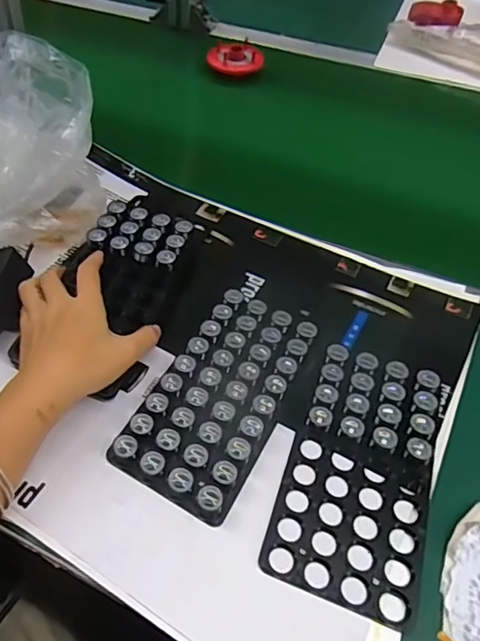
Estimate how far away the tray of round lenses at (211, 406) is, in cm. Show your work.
Endpoints: (278, 309), (164, 497)
True size ≈ 17.9 cm
Apparent size = sqrt((278 - 164)^2 + (497 - 309)^2) = 220 px
Focal length ≈ 530 px
Depth = focal length * true size / apparent size = 530 * 17.9 / 220 = 43.1 cm
